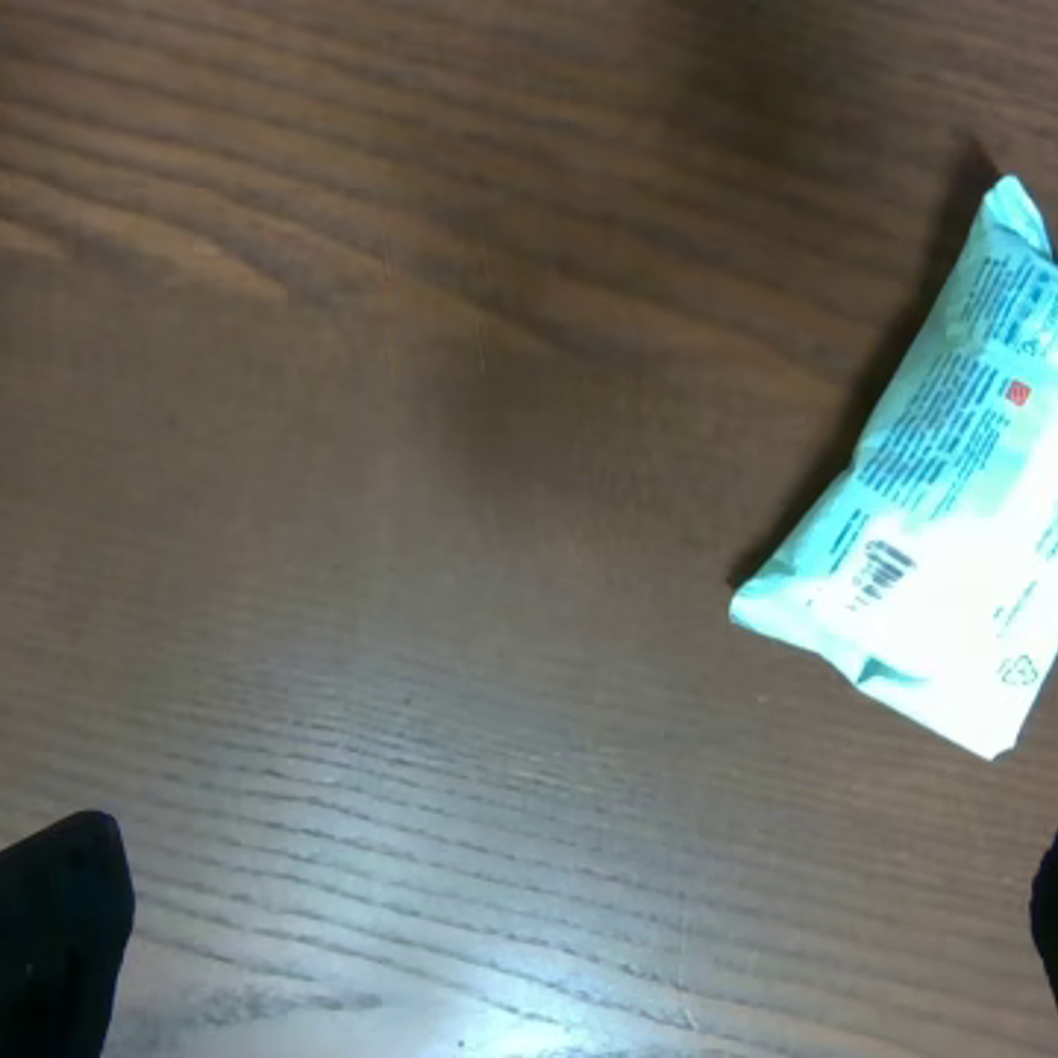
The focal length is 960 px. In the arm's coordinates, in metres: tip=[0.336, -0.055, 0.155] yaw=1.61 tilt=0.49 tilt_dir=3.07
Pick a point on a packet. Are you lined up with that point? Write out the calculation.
Packet: at (933, 574)
Spot straight below the gripper: (536, 674)
Error right in the picture ≈ 0.098 m
Error up in the picture ≈ 0.028 m
Picture right, in the arm's axes = (cos(yaw), sin(yaw)) = (cos(1.61), sin(1.61)) = (-0.039, 0.999)
Picture up, in the arm's axes = (-sin(yaw), cos(yaw)) = (-0.999, -0.039)
Move = error right × picture right + error up × picture up = 0.098 × (-0.039, 0.999) + 0.028 × (-0.999, -0.039) = (-0.032, 0.097) m
Target = tip + move = (0.336, -0.055) + (-0.032, 0.097) = (0.304, 0.042) m
Distance to move = √((-0.032)² + 0.097²) = 0.102 m
Lined up (within 0.02 m)? 0.102 ≥ 0.02, so no
